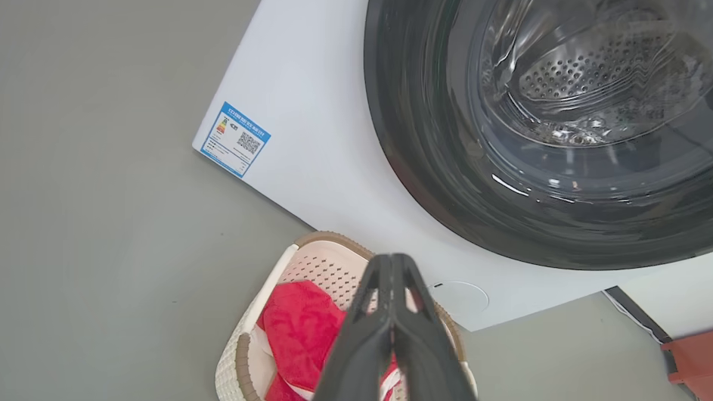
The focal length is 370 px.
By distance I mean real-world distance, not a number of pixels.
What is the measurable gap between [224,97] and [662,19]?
0.52 metres

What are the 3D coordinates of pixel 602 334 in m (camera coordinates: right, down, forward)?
(0.881, 0.480, 1.211)

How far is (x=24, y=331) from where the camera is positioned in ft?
1.29

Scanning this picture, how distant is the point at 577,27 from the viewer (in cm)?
38.9

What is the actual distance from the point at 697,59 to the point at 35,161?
77.4 cm

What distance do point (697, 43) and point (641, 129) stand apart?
105 mm

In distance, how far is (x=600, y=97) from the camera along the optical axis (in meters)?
0.42

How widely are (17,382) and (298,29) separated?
0.46 m

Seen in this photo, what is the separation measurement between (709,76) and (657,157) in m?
0.10

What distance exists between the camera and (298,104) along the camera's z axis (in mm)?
508

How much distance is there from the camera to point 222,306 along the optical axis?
52.8cm

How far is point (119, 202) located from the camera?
531 millimetres

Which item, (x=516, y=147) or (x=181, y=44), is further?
(x=181, y=44)

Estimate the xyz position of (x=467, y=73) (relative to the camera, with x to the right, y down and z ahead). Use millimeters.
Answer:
(123, -139, 416)

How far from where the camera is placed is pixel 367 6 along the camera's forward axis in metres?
0.39

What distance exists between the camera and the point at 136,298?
0.47 m

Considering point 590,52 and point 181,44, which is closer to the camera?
point 590,52

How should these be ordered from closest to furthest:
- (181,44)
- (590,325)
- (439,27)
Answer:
(439,27)
(181,44)
(590,325)

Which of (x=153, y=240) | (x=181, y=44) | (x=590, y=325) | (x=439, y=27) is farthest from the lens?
(x=590, y=325)

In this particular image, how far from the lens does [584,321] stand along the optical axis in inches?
46.37

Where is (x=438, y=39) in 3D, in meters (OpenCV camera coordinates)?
(0.084, -0.162, 0.387)

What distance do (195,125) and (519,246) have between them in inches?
22.14
